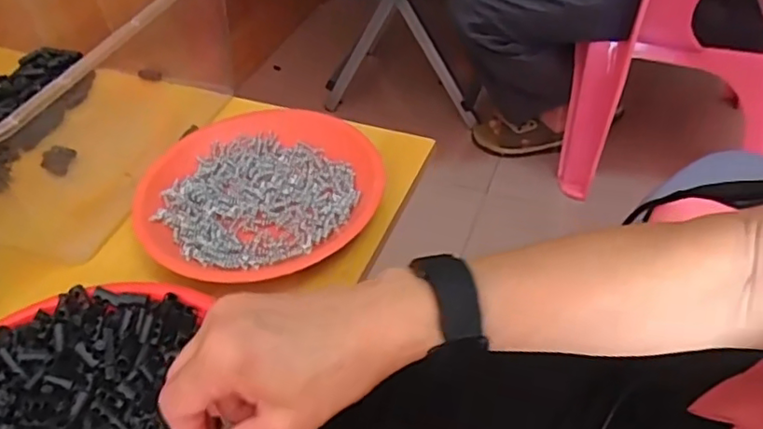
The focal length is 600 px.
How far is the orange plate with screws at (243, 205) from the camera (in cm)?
48.8
